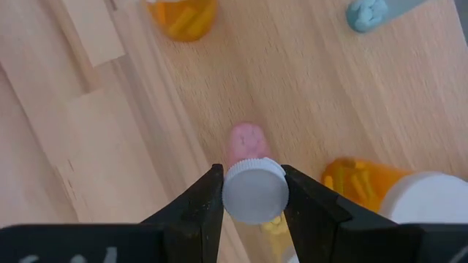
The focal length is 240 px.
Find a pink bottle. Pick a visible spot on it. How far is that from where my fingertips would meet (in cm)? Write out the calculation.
Where the fingertips would meet: at (255, 172), depth: about 10.9 cm
Pink bottle: at (245, 141), depth: about 14.5 cm
Ahead = object depth - fingertip depth = 14.5 - 10.9 = 3.6 cm
Right of the fingertips: about -0.3 cm
Down from the fingertips: about -1.3 cm
Straight-line distance = sqrt(ahead^2 + right^2 + down^2) = sqrt(3.6^2 + (-0.3)^2 + (-1.3)^2) = 3.8 cm
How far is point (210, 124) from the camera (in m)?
0.150
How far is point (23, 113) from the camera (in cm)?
27.8
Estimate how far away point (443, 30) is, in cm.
15.6
